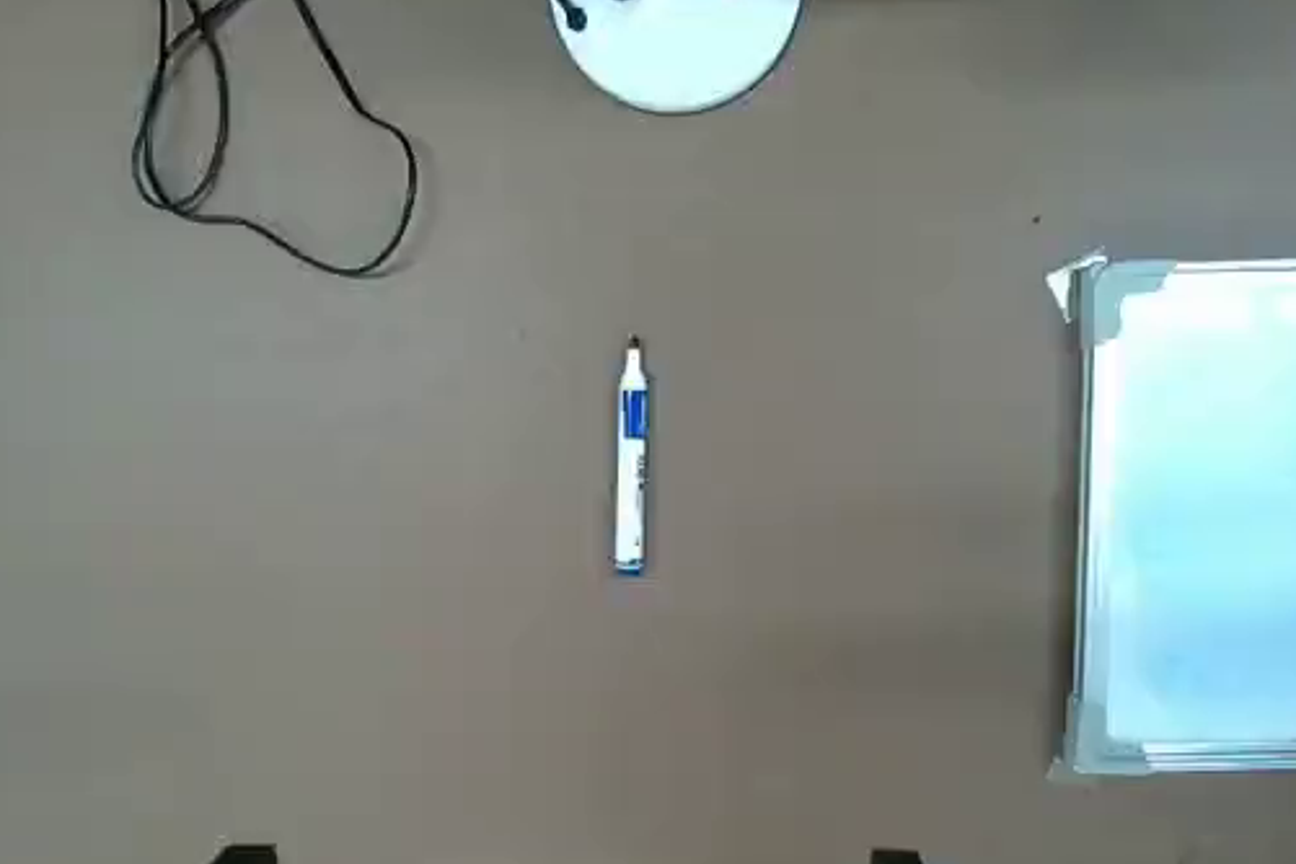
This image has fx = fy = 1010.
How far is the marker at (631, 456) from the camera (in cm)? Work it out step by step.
Actual size ≈ 13.6 cm
Edge pixels: (629, 573), (634, 337)
Size in the image = sqrt((634 - 629)^2 + (573 - 337)^2) = 236 px
Distance from the camera = focal length * actual size / size in the image = 1010 * 13.6 / 236 = 58.2 cm
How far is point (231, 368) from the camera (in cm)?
58.8
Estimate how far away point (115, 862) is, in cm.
62.7
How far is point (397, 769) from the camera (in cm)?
61.4
